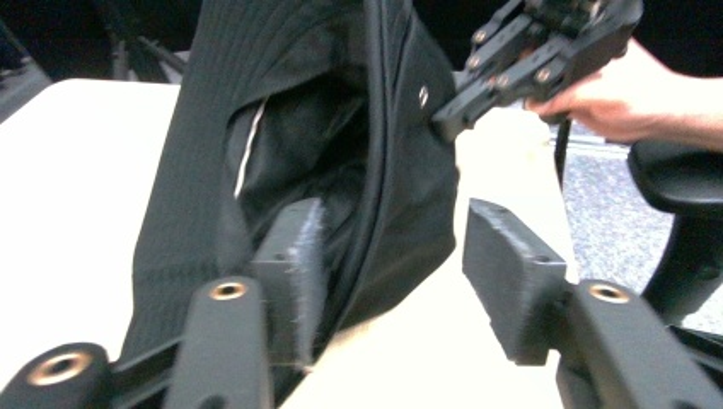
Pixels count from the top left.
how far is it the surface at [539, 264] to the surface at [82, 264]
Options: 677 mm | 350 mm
350 mm
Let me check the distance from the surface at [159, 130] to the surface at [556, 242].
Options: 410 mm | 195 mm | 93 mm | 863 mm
410 mm
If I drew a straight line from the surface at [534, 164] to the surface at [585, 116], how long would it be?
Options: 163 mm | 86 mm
86 mm
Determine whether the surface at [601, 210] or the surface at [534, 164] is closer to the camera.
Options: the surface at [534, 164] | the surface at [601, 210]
the surface at [534, 164]
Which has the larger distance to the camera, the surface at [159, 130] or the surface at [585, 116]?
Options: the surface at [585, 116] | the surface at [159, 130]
the surface at [159, 130]
